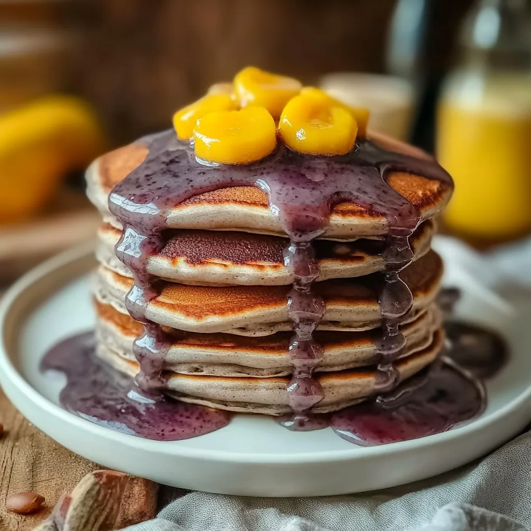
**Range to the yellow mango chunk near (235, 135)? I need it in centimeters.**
31.5 centimeters

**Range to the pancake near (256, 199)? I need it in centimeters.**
30.9 centimeters

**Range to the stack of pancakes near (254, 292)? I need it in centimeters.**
31.7 centimeters

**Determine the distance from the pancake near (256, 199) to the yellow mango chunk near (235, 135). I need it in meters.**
0.023 meters

